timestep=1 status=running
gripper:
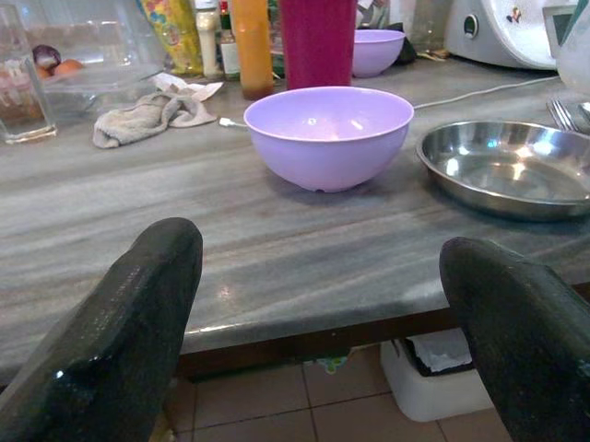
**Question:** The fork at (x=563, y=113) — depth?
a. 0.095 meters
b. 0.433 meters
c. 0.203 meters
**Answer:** b. 0.433 meters

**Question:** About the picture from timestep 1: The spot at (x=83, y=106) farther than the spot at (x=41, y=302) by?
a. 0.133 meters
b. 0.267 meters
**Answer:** b. 0.267 meters

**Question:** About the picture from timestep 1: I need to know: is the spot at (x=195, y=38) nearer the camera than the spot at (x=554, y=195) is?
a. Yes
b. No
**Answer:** b. No

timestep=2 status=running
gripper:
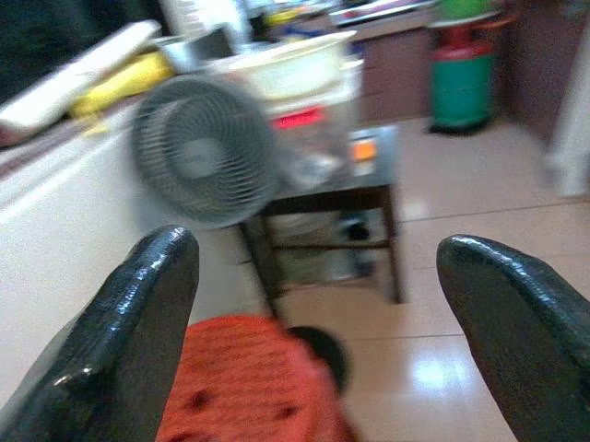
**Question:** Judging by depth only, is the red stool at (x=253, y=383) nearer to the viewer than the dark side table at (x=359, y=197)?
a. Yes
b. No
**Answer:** a. Yes

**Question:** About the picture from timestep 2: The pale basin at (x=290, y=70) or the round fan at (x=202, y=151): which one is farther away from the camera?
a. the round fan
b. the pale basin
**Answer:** b. the pale basin

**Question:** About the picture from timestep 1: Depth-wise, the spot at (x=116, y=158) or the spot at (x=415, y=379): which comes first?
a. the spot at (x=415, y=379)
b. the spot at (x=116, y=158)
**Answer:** b. the spot at (x=116, y=158)

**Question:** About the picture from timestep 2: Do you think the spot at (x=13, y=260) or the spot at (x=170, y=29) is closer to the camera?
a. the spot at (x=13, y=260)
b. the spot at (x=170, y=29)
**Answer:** a. the spot at (x=13, y=260)

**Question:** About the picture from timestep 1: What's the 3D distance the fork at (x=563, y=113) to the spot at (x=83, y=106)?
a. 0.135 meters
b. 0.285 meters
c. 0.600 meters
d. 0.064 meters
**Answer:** c. 0.600 meters

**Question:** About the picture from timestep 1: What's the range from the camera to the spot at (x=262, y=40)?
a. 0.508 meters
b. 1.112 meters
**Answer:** a. 0.508 meters

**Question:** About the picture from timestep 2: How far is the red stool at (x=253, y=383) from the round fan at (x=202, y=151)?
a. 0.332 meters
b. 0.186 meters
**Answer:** a. 0.332 meters

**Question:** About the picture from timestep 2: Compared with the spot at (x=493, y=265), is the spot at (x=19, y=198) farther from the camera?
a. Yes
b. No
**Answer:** a. Yes

